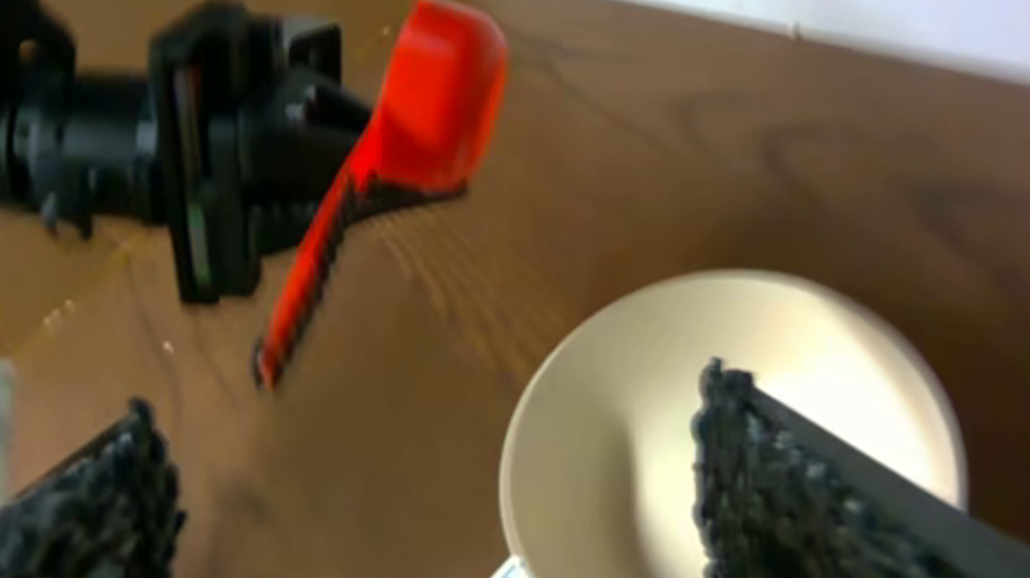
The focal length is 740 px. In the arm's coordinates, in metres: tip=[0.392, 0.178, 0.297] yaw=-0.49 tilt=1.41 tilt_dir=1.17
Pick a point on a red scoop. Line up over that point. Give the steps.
Red scoop: pixel (421, 145)
Where the gripper would land: below the picture
Gap right in the picture ≈ -0.013 m
Gap up in the picture ≈ 0.133 m
Picture right, in the arm's axes = (cos(yaw), sin(yaw)) = (cos(-0.49), sin(-0.49)) = (0.882, -0.471)
Picture up, in the arm's axes = (-sin(yaw), cos(yaw)) = (0.471, 0.882)
Move = gap right * picture right + gap up * picture up = -0.013 * (0.882, -0.471) + 0.133 * (0.471, 0.882) = (0.051, 0.123) m
Goal = tip + move = (0.392, 0.178) + (0.051, 0.123) = (0.443, 0.301) m
Length of the move = sqrt(0.051^2 + 0.123^2) = 0.133 m
Lined up to begin with (within 0.02 m)? 0.133 >= 0.02, so no
